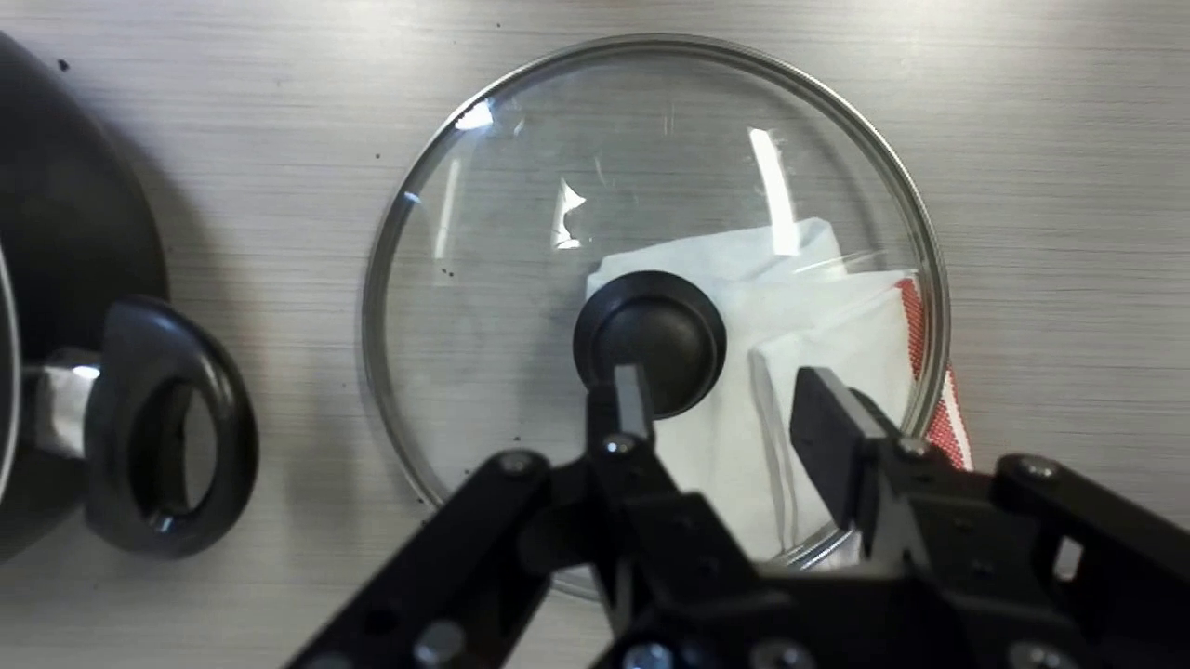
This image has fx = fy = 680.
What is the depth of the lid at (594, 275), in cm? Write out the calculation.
Real size ≈ 25.1 cm
Edges: (377, 240), (947, 333)
Apparent size = √((947 − 377)² + (333 − 240)²) = 578 px
Depth = focal length × real size ÷ apparent size = 680 × 25.1 ÷ 578 = 29.5 cm
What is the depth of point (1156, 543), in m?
0.100
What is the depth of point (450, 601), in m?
0.089
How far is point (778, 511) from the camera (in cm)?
30.2
